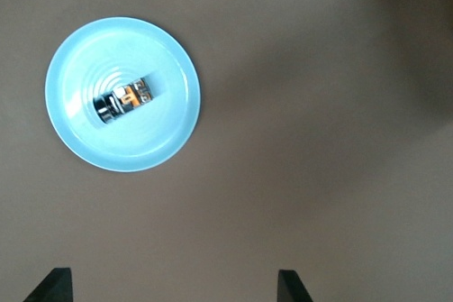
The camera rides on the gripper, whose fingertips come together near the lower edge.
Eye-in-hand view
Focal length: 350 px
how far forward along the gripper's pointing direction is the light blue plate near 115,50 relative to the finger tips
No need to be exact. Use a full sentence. In the gripper's forward direction, the gap from the tips to the light blue plate near 115,50 measures 27 centimeters.
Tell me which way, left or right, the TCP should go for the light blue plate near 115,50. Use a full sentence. Relative to the gripper, the light blue plate near 115,50 is on the left.
